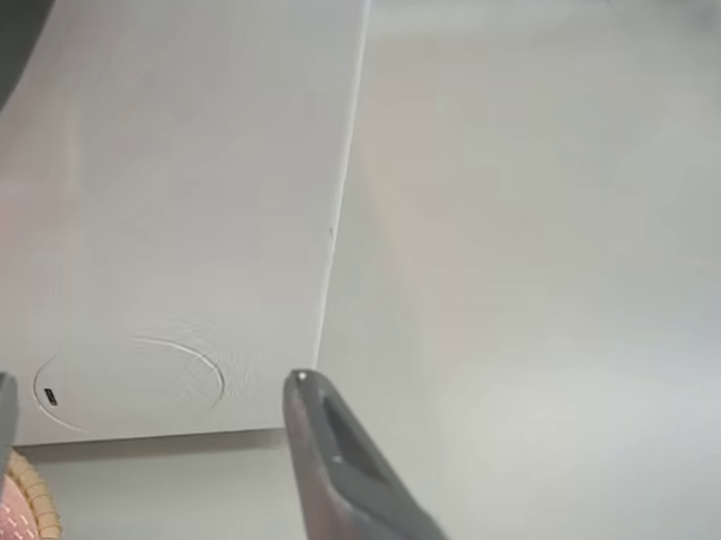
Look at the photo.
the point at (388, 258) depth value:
62.8 centimetres
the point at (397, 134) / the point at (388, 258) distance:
18.7 centimetres
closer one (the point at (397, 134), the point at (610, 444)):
The point at (610, 444)
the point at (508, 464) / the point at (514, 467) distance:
0.5 centimetres
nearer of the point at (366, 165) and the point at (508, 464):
The point at (508, 464)
